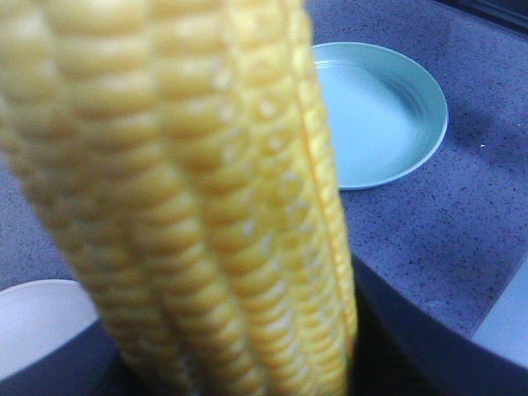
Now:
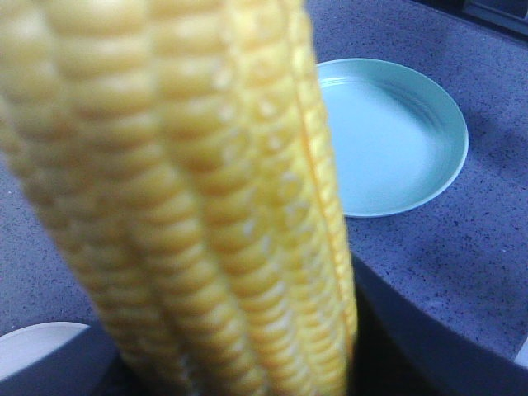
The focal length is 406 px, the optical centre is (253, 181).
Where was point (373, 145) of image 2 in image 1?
[358, 124]
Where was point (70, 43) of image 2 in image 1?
moved
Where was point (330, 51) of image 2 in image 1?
[322, 36]
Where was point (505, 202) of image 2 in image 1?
[481, 178]
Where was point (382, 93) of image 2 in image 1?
[370, 76]
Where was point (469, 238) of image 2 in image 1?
[445, 211]
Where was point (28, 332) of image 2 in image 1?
[25, 288]
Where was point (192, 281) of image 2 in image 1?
moved
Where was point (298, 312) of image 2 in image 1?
moved
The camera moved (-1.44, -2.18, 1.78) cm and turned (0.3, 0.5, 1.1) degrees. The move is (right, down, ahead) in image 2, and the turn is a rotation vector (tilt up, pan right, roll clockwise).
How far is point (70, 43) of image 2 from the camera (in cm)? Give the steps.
In image 1: it moved, so can't triangulate
Depth ≈ 4.7 cm
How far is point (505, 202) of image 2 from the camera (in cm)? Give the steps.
In image 1: (481, 178)
Lens distortion: small
Corrected for the turn = (481, 178) rotated by (-0.3, -0.5, -1.1) degrees = (476, 176)
Shift in x = 476 - 505 = -29 px
Pixels from centre = 476 - 253 = 223 px
Depth = (focal length * move right - pixels from centre * move ahead) / shift = (406 * (-1.44) - 223 * 1.78) / (-29) = (-584.64 - 396.94) / (-29) = -981.58 / (-29) = 33.8 cm
